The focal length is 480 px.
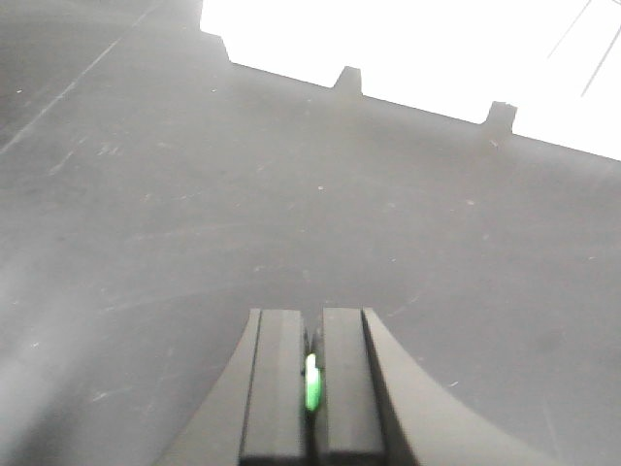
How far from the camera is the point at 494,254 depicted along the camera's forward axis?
399 millimetres

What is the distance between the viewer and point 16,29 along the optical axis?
0.60 meters

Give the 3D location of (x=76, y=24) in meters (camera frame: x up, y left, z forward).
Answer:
(0.243, 0.293, 0.607)

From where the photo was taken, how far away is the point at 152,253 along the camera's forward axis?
41.0cm

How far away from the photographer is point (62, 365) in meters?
0.36

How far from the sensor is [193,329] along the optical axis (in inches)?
14.54

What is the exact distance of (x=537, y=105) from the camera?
41.7cm

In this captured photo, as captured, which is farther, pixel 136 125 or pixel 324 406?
pixel 136 125

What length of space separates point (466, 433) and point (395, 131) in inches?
17.22

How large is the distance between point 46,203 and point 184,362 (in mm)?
212

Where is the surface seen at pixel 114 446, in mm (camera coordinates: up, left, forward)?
(-153, 131, 324)

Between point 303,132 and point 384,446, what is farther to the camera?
point 303,132

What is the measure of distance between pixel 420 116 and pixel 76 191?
1.130ft

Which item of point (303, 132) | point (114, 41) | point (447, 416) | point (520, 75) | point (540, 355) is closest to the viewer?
point (447, 416)

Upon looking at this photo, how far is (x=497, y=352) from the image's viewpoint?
0.35m

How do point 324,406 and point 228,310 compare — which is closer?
point 324,406

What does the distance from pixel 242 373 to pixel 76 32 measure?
0.63 m

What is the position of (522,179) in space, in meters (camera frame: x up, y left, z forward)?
(0.036, -0.196, 0.445)

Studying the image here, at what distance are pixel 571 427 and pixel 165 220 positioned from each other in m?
0.35

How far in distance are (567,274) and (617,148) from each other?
137 mm

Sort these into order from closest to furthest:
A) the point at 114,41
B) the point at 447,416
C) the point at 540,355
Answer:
the point at 447,416 → the point at 540,355 → the point at 114,41

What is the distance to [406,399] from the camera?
7.6 cm

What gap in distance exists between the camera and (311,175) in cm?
45.4
